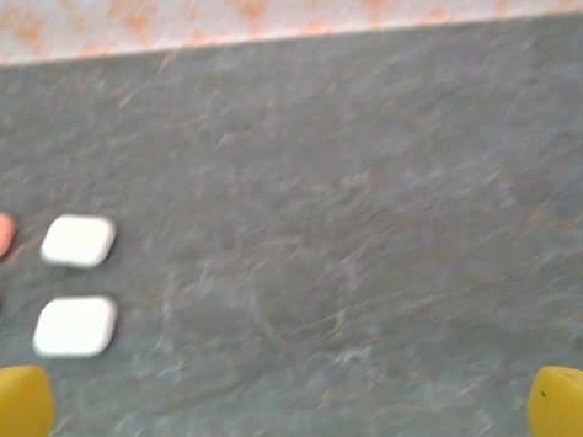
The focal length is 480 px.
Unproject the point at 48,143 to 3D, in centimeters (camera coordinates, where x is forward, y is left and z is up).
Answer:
(50.3, 25.8, 8.0)

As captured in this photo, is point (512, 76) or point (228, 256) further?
point (512, 76)

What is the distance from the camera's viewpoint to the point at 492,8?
541 mm

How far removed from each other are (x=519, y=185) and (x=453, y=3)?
25.7cm

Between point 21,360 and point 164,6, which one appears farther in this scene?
point 164,6

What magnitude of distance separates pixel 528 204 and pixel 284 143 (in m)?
0.220

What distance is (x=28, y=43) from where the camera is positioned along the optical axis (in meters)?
0.598

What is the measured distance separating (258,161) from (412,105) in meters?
0.161

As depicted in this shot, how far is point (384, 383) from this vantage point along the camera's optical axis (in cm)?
32.8

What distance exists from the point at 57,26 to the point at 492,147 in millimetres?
519

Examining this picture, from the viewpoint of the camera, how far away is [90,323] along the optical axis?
358 mm

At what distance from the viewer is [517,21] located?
51.9 centimetres

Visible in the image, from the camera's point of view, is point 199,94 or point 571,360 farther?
point 199,94

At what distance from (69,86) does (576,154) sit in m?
0.534

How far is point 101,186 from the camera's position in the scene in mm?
460

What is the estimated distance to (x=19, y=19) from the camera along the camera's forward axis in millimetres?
571

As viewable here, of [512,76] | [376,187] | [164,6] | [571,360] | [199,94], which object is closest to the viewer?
[571,360]

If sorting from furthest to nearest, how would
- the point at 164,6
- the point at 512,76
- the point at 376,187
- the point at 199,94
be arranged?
the point at 164,6 → the point at 199,94 → the point at 512,76 → the point at 376,187

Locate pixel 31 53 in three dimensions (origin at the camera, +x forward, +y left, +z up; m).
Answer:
(0.609, 0.336, 0.213)

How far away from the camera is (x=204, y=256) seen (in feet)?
1.316

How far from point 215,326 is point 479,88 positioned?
33.7 cm

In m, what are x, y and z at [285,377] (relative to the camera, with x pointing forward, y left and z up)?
(0.338, 0.004, -0.111)

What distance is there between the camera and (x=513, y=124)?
0.438 meters
